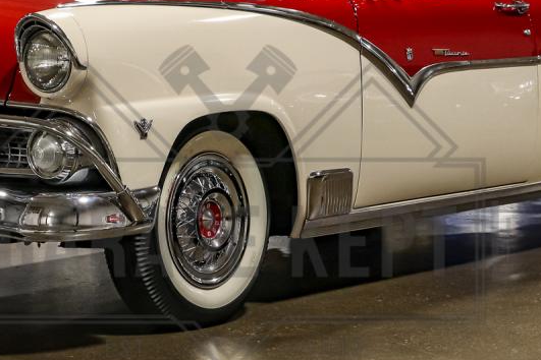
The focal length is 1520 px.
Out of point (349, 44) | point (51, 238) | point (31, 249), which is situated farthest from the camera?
point (31, 249)

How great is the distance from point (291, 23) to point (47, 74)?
1.04 meters

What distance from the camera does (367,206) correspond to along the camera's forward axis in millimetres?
5795

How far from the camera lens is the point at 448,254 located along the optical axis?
22.6 feet

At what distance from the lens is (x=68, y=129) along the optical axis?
4.74 m

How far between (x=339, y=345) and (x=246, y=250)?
1.76 ft

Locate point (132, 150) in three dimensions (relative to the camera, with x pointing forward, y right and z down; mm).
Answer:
(4900, -444, -97)

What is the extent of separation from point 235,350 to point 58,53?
3.88 feet

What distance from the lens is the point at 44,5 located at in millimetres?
5047

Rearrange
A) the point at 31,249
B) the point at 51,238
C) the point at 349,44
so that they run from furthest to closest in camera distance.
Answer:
the point at 31,249, the point at 349,44, the point at 51,238

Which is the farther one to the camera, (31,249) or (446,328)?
(31,249)

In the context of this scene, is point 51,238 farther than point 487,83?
No

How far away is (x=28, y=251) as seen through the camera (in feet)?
22.9

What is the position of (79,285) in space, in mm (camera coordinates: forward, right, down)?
(6206, -778, 430)

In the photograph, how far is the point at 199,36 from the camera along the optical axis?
511 cm

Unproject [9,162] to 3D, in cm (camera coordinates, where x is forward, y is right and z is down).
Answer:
(492, -85, -6)

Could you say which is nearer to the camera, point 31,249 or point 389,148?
point 389,148

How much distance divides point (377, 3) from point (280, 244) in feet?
5.48

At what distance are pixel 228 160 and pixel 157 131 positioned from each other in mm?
510

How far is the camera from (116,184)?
4813mm

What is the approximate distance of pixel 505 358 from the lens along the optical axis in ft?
16.6

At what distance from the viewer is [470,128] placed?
6.07 meters

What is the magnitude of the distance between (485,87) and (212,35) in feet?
4.70
